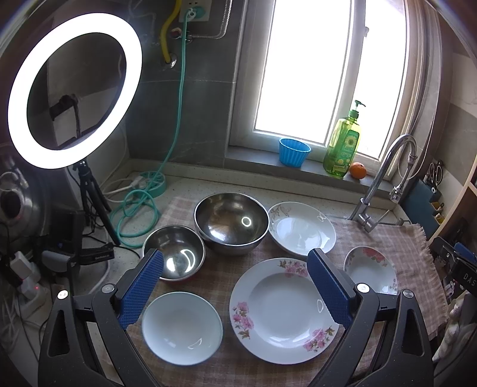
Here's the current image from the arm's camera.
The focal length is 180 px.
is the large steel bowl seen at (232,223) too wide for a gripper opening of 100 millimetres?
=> Yes
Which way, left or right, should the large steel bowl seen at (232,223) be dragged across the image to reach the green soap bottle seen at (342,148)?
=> right
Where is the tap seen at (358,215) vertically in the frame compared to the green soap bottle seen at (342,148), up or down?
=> down
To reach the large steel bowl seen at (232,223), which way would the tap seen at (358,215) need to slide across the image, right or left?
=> left
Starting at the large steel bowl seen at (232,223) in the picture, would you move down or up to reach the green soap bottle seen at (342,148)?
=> up
